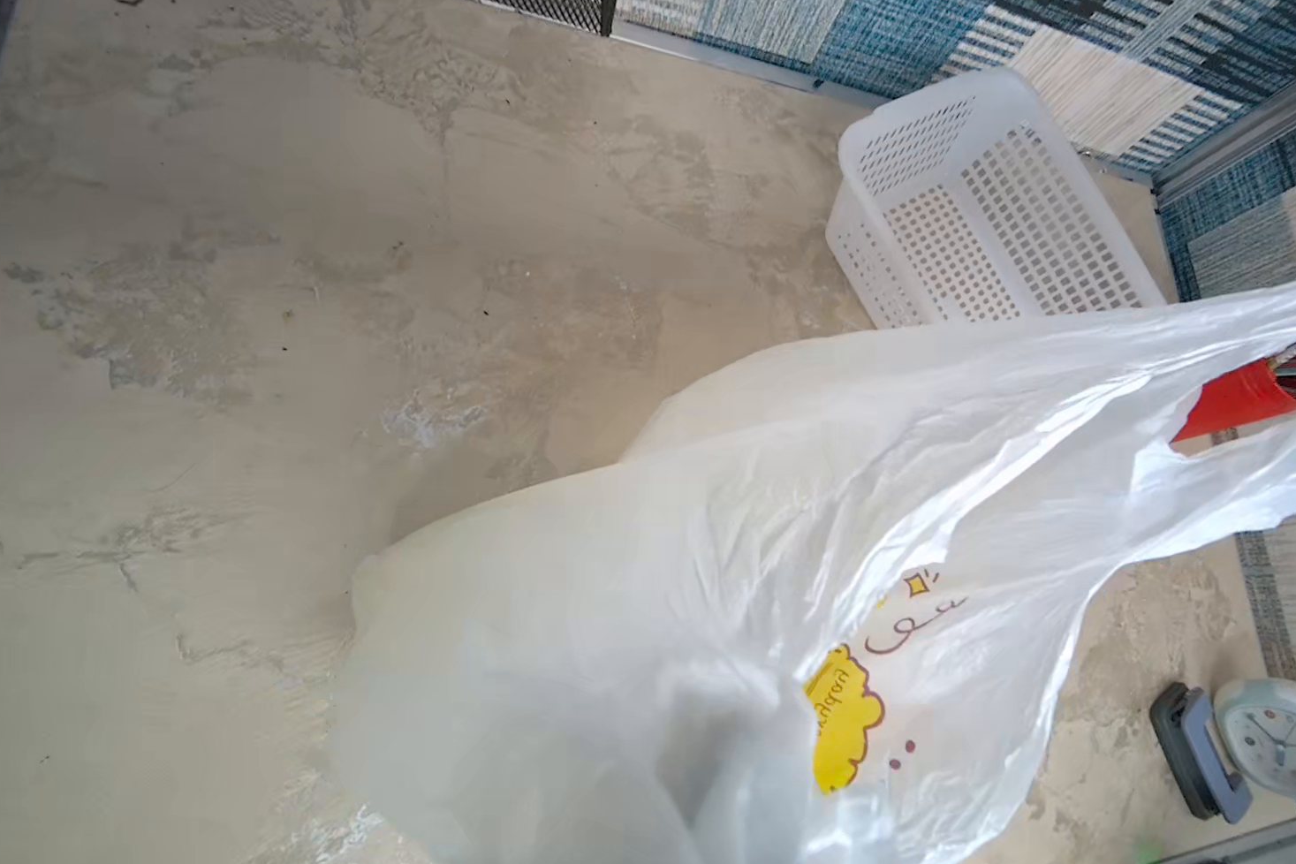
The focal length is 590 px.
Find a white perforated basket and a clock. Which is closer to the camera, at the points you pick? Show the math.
White perforated basket: at (973, 226), depth ≈ 65.1 cm
Clock: at (1291, 741), depth ≈ 57.0 cm
Compare the depths: 57.0 < 65.1
Answer: clock
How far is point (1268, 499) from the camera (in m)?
0.219
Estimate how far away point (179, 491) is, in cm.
35.3
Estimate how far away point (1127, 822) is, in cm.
54.5
